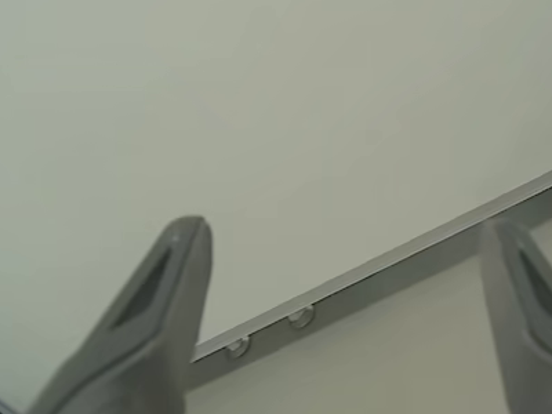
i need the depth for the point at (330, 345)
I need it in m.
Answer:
From the viewpoint of this photo, the point at (330, 345) is 0.836m away.
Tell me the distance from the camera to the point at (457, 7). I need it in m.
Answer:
The camera is separated from the point at (457, 7) by 0.612m.
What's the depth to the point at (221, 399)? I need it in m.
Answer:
The point at (221, 399) appears at a camera distance of 0.885m.
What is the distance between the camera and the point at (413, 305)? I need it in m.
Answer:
The z-distance from the camera to the point at (413, 305) is 0.800m.
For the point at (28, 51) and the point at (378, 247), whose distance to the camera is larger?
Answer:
When the point at (28, 51) and the point at (378, 247) are compared by camera distance, the farther is the point at (378, 247).
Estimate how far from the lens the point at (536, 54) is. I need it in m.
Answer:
Along the camera's viewing axis, the point at (536, 54) is 0.635m out.
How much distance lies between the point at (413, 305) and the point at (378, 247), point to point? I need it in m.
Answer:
Taking depth into account, the point at (413, 305) and the point at (378, 247) are 0.091m apart.
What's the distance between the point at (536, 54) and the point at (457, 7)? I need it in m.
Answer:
The vector from the point at (536, 54) to the point at (457, 7) has a length of 0.094m.
